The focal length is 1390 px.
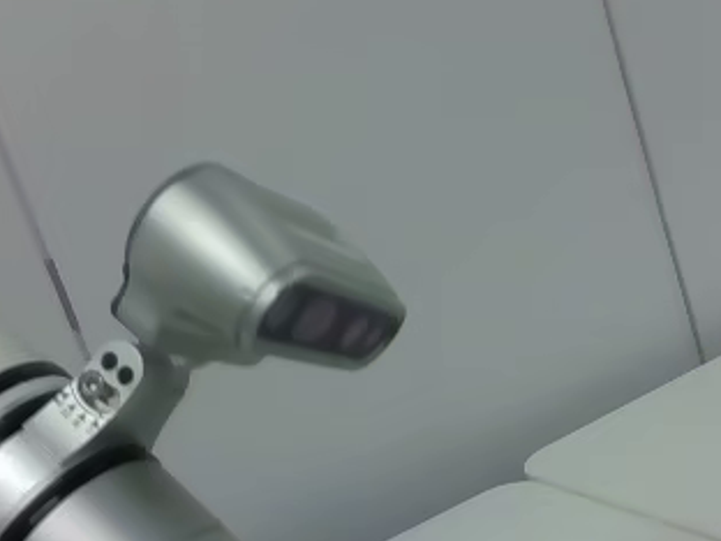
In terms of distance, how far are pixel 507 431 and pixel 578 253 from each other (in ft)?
0.414

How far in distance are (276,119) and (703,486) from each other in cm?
32.4

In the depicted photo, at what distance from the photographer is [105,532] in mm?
399

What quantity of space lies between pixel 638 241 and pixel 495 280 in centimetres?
10.9

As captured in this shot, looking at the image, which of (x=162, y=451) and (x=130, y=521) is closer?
(x=130, y=521)

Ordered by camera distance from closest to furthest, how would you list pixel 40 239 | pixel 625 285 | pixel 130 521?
pixel 130 521 → pixel 40 239 → pixel 625 285

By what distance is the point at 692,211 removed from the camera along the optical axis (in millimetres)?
948

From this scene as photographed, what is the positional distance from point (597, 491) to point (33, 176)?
0.363 metres

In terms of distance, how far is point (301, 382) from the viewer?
0.858 m

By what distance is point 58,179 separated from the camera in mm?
791

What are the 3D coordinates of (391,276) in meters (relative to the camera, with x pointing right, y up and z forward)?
(0.019, -0.004, 0.869)

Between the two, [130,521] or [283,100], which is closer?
[130,521]

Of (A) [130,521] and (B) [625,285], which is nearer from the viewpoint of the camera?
(A) [130,521]

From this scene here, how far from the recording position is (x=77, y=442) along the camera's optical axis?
0.410 m

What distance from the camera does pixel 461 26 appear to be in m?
0.869

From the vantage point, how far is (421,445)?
89.3 centimetres

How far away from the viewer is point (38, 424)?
1.352 feet

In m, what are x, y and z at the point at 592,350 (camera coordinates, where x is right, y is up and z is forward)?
(0.155, -0.053, 0.932)

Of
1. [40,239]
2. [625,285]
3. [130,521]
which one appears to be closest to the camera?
[130,521]

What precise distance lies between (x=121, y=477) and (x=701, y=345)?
630 mm

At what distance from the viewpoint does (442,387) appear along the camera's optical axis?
2.930 feet

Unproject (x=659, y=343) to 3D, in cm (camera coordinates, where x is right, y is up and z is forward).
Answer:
(20.4, -5.0, 95.1)

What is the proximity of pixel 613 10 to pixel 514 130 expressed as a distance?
0.102 metres
